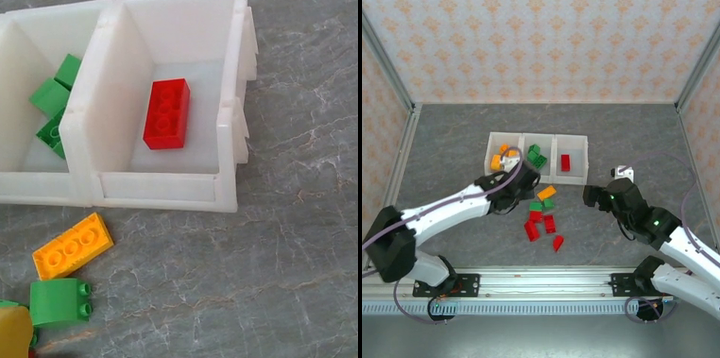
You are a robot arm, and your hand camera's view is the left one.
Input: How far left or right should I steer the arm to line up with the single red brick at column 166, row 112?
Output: Left: 4.6 centimeters
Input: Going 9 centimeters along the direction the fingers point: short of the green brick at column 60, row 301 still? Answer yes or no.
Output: Yes
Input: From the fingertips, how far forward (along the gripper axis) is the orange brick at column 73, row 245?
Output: About 18.6 centimeters
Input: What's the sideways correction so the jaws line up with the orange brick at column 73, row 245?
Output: Left: 12.0 centimeters
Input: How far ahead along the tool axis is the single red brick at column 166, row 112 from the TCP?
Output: About 25.5 centimeters
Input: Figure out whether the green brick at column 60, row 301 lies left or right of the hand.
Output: Left
